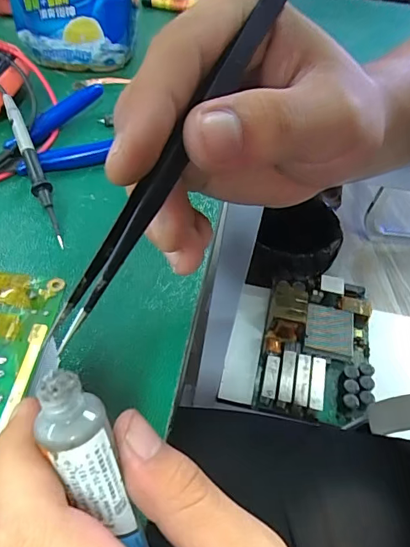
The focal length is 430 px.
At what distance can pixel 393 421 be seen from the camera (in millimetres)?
408

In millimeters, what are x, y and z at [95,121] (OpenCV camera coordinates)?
(-84, -115, 334)

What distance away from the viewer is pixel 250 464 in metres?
0.402

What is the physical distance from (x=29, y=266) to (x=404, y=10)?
1.957 feet

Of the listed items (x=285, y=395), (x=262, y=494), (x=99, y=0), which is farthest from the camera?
(x=285, y=395)

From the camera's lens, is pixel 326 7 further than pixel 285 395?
No

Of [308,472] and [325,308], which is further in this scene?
[325,308]

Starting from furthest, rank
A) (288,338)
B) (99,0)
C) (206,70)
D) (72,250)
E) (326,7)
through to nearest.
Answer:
(288,338) → (326,7) → (99,0) → (72,250) → (206,70)

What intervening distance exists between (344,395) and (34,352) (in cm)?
75.0

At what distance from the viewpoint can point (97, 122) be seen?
33.4 cm

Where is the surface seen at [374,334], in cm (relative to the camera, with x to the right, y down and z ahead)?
(36.4, 13.1, 94.3)

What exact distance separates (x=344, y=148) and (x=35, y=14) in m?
0.321

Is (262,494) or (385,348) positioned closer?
(262,494)

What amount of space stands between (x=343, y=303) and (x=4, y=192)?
820 mm

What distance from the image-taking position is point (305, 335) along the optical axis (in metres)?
0.896

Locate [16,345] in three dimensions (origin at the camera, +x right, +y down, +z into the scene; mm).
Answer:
(-74, 28, 164)

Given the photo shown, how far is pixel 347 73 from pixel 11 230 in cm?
19.8

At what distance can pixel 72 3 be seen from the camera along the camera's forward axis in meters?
0.346

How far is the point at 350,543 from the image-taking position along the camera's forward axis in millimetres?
361

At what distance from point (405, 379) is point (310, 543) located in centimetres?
66.0

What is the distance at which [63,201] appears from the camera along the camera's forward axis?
27.3 centimetres

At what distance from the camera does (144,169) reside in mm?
115

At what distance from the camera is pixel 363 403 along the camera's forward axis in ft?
2.629
